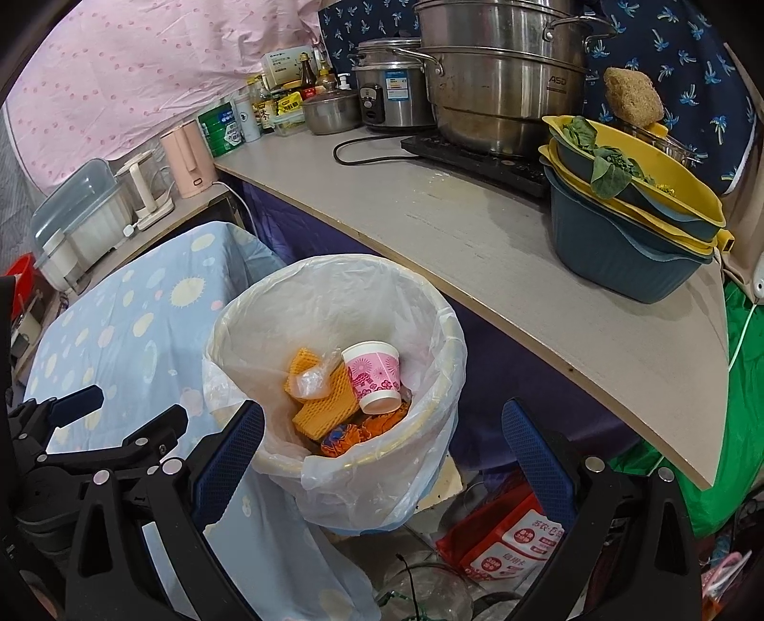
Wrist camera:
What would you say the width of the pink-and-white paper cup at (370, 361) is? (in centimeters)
6.3
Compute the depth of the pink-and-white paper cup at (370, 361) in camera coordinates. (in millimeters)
373
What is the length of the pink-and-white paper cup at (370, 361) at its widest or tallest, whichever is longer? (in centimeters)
9.6
